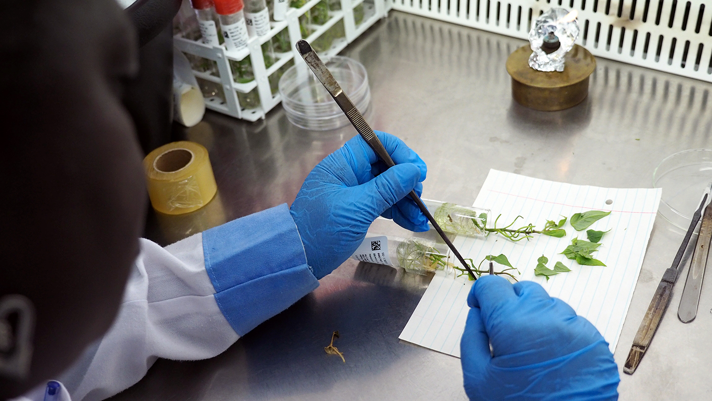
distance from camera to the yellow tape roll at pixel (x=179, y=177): 81 cm.
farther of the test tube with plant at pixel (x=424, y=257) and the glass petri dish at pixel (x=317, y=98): The glass petri dish.
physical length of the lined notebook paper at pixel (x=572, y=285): 24 cm.
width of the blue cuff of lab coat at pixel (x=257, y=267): 10 cm.
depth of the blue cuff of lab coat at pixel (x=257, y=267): 69 cm.
